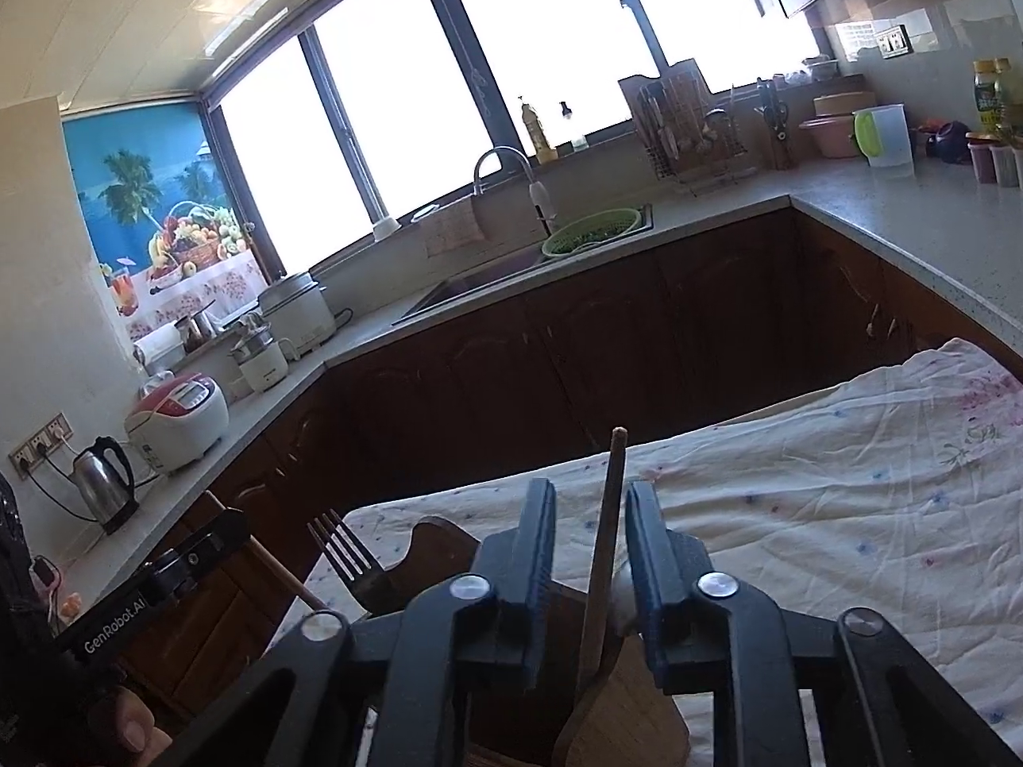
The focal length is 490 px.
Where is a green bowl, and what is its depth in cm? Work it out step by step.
Pixel: (620, 217)
Edges: (542, 248), (640, 214)
Apparent size = sqrt((640 - 542)^2 + (248 - 214)^2) = 104 px
True size: about 29.9 cm
Depth = focal length * true size / apparent size = 490 * 29.9 / 104 = 140.9 cm
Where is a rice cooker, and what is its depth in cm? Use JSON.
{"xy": [179, 418], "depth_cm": 90.7}
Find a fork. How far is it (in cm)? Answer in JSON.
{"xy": [333, 537], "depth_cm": 22.9}
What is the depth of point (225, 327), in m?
1.615
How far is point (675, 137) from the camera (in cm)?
130.9
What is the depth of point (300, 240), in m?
2.003
